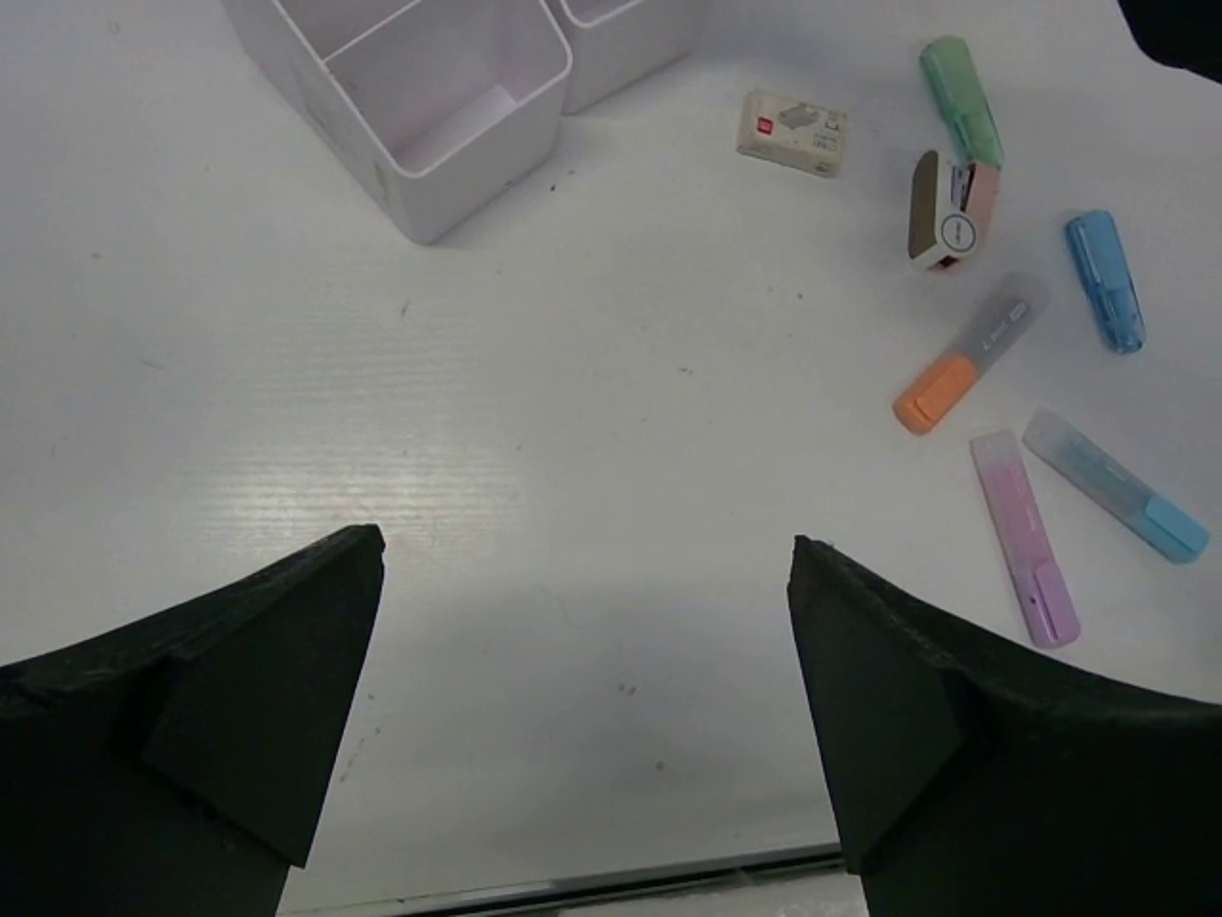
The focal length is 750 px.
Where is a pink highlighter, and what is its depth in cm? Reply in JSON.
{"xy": [1045, 602], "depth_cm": 39.3}
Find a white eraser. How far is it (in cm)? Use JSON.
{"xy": [787, 132], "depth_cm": 39.5}
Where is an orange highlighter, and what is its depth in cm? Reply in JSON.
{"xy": [1012, 310], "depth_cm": 40.8}
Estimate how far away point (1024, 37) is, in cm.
45.0
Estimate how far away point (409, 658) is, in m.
0.343
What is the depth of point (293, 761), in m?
0.110
